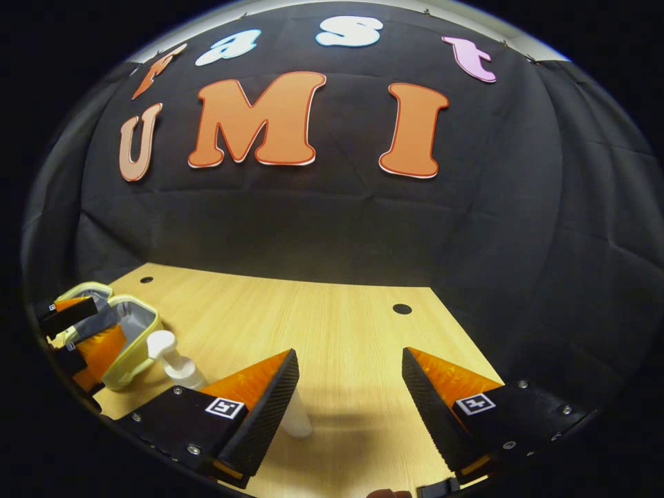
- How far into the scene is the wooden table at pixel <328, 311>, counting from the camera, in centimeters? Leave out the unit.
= 54.2
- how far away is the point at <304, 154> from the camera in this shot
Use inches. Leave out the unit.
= 19.3
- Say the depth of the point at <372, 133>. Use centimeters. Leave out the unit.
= 46.6
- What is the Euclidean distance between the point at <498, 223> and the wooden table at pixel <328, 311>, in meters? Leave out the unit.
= 0.574
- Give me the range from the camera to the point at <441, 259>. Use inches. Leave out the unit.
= 24.8
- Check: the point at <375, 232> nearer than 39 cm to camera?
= No
